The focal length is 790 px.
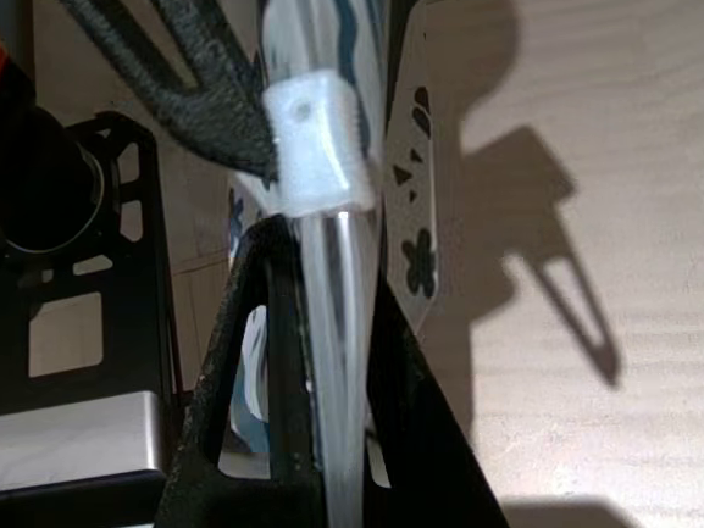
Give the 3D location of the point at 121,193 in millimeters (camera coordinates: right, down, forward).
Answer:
(-177, -55, 583)

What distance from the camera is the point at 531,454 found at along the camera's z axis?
30.7 centimetres

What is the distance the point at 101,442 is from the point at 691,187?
37.1 cm

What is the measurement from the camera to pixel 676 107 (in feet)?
1.127

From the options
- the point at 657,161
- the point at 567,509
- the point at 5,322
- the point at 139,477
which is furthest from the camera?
the point at 5,322

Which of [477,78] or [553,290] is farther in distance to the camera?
[477,78]

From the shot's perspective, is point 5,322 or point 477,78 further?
point 5,322

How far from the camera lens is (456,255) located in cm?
34.3

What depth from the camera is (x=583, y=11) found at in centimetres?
37.0

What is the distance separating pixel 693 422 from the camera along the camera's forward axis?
299 mm

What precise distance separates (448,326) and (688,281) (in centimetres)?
9.0

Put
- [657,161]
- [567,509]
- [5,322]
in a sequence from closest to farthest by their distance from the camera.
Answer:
[567,509], [657,161], [5,322]

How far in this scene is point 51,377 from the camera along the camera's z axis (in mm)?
535

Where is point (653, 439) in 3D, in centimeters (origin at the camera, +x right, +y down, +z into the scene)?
(10.6, 6.3, 30.0)

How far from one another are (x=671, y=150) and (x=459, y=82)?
94mm

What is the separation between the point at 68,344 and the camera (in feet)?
1.803

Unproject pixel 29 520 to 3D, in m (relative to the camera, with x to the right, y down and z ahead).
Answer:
(-0.213, 0.169, 0.493)

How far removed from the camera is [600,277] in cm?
32.5

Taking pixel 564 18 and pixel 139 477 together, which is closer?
pixel 564 18

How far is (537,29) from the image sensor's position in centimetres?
37.3

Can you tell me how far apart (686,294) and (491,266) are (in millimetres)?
72

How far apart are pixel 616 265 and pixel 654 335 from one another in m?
0.031
